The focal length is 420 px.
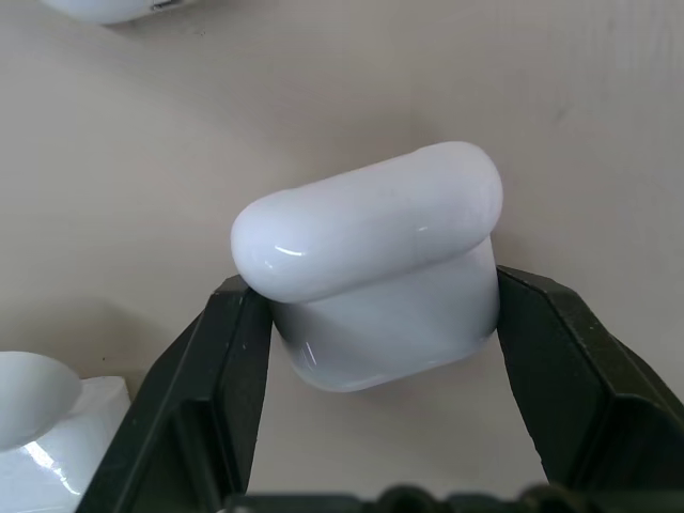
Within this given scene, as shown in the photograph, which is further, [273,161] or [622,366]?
[273,161]

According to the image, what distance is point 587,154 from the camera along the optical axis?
9.6cm

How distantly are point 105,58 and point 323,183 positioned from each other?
5.6cm

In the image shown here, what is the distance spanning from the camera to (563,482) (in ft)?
0.229

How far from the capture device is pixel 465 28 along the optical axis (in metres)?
0.090

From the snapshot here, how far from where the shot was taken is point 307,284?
7.5 centimetres

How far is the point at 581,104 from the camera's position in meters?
0.095

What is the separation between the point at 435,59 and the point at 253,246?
5.7cm

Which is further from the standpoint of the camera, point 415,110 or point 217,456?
point 415,110

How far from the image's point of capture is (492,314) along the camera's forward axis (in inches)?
3.49

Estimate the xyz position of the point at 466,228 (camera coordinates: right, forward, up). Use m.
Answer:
(0.021, 0.073, 0.005)

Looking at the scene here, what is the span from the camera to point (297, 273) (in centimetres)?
7.3

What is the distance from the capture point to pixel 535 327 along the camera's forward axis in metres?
0.077

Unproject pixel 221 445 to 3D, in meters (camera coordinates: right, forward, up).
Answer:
(-0.019, 0.063, -0.029)

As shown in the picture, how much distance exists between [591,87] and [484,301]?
0.055 meters

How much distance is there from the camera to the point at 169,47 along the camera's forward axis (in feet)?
0.292

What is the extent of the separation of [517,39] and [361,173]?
0.160ft

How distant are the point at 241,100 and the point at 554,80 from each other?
0.069m

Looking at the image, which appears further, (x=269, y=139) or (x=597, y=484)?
(x=269, y=139)

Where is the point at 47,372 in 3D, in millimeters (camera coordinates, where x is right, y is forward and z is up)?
(-63, 88, -25)
